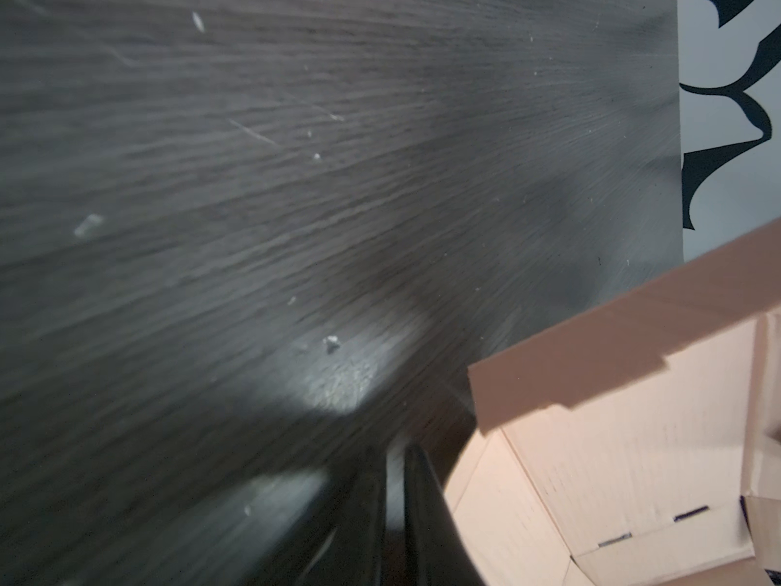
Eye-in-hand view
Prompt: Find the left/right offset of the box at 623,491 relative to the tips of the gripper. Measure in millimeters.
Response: right by 119 millimeters

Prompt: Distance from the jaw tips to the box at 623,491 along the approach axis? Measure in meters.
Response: 0.042 meters

